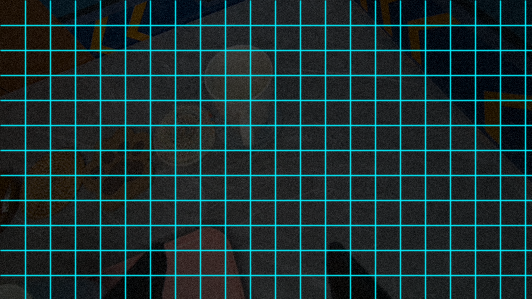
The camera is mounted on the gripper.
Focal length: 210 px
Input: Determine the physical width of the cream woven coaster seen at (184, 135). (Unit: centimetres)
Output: 10.3
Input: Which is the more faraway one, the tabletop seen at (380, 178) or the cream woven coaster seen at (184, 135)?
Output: cream woven coaster
